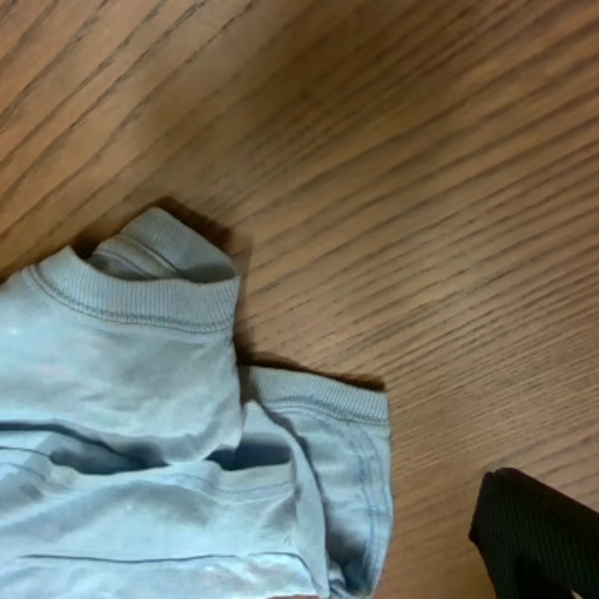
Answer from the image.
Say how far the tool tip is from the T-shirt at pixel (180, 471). 155 mm
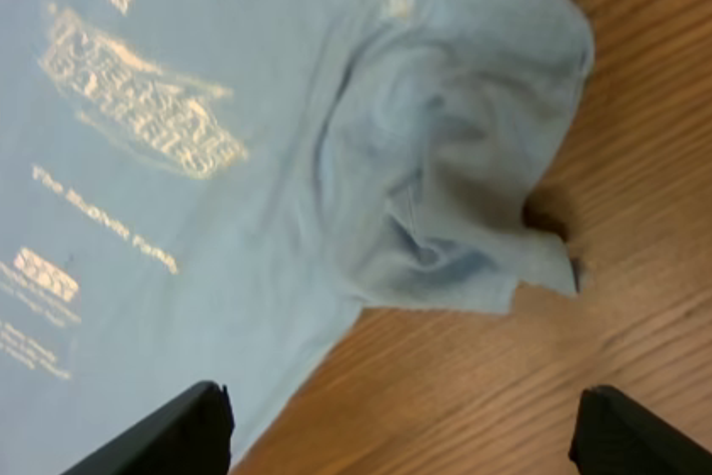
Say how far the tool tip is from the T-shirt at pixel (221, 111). 231 mm
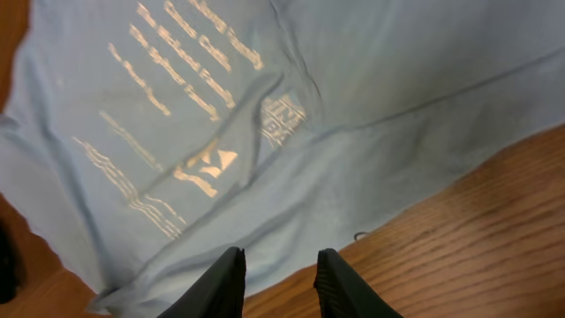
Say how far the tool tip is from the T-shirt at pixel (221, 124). 175 mm
